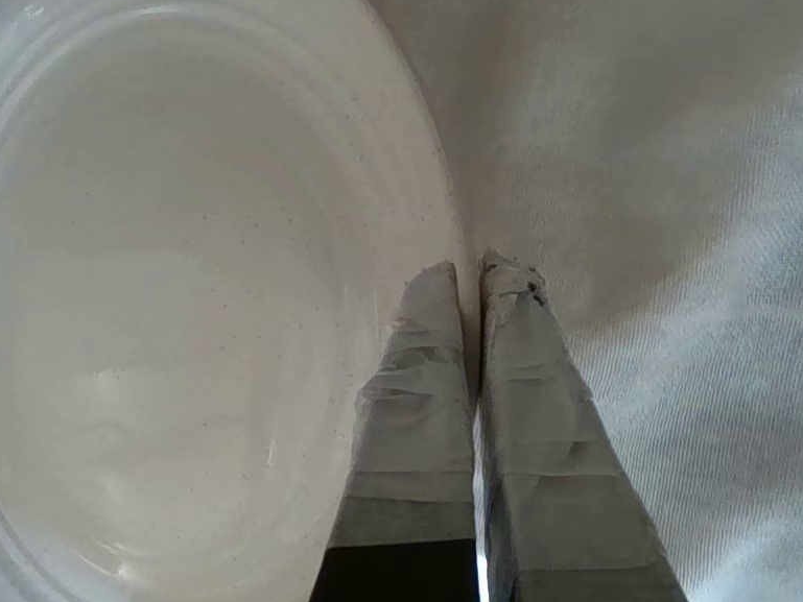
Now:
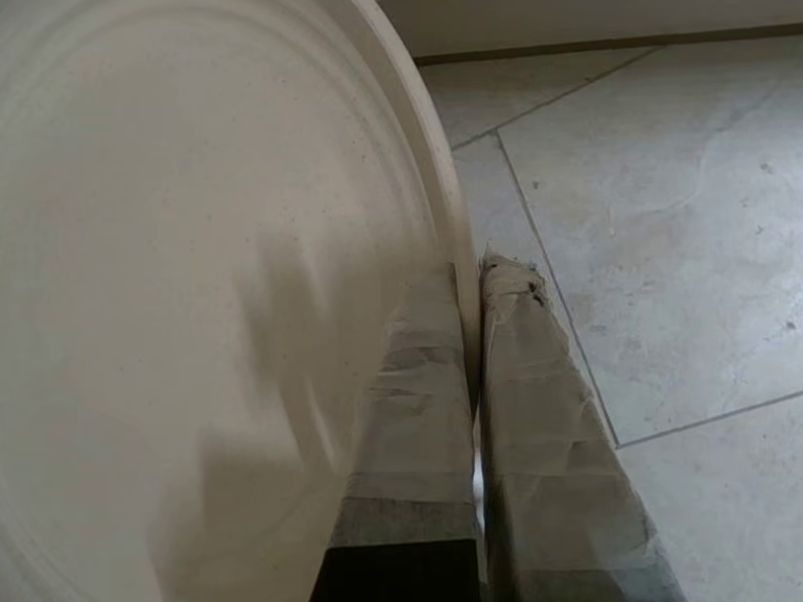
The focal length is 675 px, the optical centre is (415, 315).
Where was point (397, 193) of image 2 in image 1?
moved
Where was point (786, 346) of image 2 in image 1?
out of view
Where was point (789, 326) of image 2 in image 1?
out of view
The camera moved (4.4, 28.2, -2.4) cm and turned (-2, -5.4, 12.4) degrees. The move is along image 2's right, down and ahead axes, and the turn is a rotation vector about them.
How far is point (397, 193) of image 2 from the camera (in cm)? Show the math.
Same point in image 1: it moved, so can't triangulate
Depth by eye ≈ 15.4 cm
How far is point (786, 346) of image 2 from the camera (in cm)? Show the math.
Same point in image 1: out of view, so can't triangulate
Depth by eye ≈ 57.1 cm
